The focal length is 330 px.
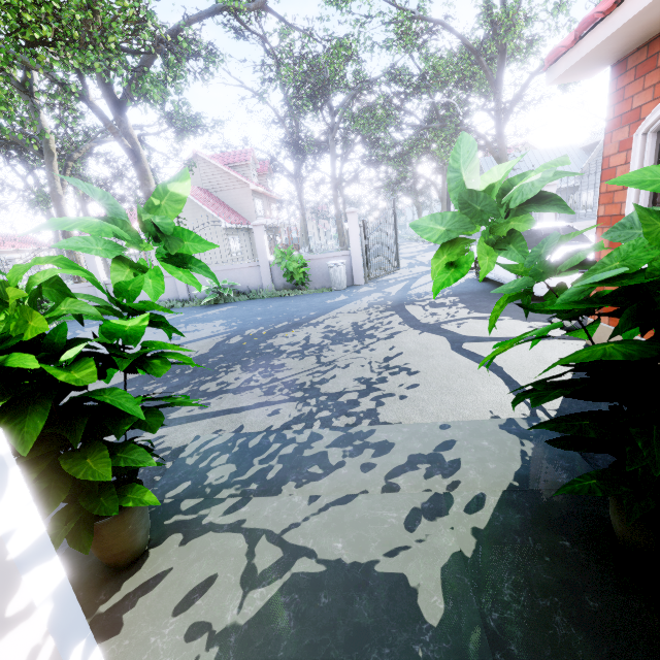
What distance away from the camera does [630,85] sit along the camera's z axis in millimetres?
3291

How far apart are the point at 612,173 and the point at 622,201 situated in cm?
37

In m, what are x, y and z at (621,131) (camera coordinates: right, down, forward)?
(3.05, -2.08, 3.46)

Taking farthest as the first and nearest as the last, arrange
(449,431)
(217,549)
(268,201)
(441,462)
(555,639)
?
1. (268,201)
2. (449,431)
3. (441,462)
4. (217,549)
5. (555,639)

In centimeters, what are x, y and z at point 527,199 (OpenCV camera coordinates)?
(100, -66, 167)

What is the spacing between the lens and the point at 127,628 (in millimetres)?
1329

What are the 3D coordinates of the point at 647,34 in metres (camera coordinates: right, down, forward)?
(2.82, -2.63, 2.94)

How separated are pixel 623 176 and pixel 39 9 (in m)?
11.5

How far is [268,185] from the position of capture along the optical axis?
32750 millimetres

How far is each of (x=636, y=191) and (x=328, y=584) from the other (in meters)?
4.38

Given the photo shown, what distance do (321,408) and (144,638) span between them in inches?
93.7

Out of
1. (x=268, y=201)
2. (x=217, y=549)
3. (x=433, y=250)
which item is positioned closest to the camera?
(x=217, y=549)

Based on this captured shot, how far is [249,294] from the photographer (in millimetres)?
11531

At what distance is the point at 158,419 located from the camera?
1525mm

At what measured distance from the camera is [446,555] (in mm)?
1457

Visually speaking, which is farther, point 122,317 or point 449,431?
point 449,431

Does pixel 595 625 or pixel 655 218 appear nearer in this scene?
pixel 655 218

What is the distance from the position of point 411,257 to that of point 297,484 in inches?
742

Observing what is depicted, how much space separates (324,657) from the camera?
3.80 ft

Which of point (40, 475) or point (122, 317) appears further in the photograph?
point (122, 317)

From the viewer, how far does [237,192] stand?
27.4 m

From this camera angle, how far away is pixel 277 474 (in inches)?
94.5

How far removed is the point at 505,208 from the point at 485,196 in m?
0.14
